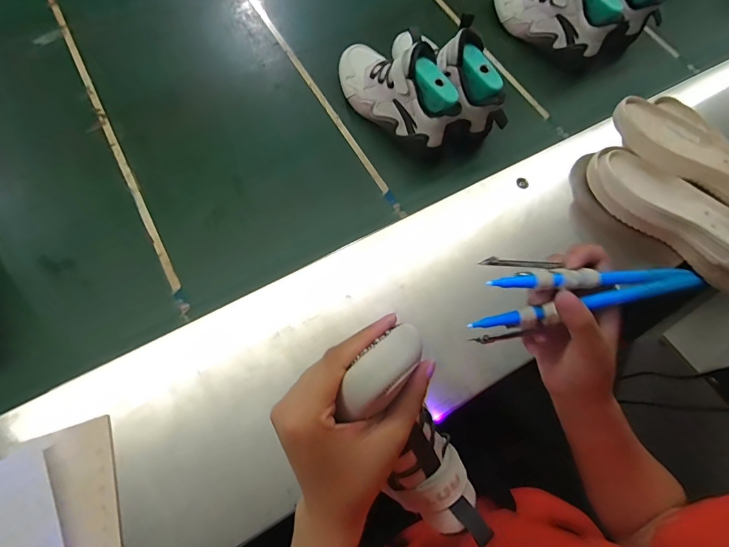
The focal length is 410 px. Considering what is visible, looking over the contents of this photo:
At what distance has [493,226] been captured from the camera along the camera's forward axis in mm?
540

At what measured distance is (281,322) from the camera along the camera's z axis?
480 millimetres

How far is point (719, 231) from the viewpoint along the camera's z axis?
484mm

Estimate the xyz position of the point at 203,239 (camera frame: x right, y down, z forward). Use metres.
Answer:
(-0.225, -0.048, 0.569)

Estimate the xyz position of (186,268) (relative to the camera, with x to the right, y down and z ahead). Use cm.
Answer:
(-23.6, -0.7, 53.8)

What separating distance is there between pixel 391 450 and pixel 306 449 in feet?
0.177

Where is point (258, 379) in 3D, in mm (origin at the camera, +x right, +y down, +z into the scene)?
(-118, 118, 453)

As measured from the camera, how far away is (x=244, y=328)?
0.477 meters

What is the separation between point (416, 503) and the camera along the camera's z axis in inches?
12.23

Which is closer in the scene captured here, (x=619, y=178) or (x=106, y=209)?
(x=619, y=178)

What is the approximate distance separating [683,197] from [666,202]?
0.033 meters

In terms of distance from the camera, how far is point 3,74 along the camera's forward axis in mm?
647

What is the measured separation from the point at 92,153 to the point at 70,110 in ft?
0.307

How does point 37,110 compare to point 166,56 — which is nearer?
point 37,110

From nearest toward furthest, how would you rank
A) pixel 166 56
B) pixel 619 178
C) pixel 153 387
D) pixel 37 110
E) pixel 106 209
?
1. pixel 153 387
2. pixel 619 178
3. pixel 106 209
4. pixel 37 110
5. pixel 166 56

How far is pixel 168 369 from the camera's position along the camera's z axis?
1.504 feet

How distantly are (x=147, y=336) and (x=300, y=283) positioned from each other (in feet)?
0.640

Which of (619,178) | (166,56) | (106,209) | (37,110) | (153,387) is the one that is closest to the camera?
(153,387)

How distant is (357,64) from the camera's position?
634mm

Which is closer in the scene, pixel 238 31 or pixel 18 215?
pixel 18 215

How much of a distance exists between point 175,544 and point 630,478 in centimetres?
42.1

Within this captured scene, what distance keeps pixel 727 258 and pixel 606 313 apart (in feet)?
0.945

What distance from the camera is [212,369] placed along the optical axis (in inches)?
17.87
